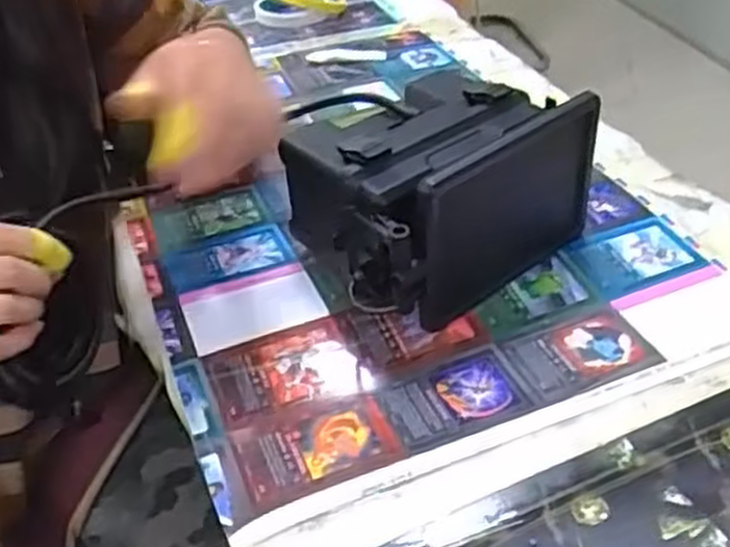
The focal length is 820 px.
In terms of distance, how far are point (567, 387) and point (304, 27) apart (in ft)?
2.042

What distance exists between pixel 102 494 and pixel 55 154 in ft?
0.891

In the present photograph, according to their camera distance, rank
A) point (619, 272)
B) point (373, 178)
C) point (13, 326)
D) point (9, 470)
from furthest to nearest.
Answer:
point (9, 470) > point (619, 272) > point (373, 178) > point (13, 326)

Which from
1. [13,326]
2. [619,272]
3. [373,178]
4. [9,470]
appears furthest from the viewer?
[9,470]

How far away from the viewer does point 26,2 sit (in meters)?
0.567

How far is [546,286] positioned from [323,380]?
0.175 m

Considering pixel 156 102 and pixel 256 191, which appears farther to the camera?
pixel 256 191

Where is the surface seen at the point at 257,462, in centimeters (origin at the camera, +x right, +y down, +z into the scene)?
(-6.2, 11.0, 48.0)

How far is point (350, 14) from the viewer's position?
3.263 ft

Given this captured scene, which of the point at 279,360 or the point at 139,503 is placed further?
the point at 139,503

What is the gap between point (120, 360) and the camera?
27.00 inches

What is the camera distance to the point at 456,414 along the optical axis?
1.633ft

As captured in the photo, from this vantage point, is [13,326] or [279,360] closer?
[13,326]

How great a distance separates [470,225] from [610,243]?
0.135m

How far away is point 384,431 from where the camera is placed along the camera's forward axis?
491 millimetres

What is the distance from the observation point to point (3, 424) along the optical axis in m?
0.628

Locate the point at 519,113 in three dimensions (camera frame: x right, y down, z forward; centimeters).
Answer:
(10.6, -11.0, 56.1)

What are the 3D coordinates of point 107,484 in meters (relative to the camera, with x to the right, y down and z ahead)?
(-0.206, 0.169, 0.668)

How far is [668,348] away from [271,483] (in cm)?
26.5

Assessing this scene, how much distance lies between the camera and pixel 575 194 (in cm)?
58.6

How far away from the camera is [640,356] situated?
1.706ft

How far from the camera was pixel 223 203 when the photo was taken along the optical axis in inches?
26.99

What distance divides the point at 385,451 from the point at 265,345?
115 millimetres
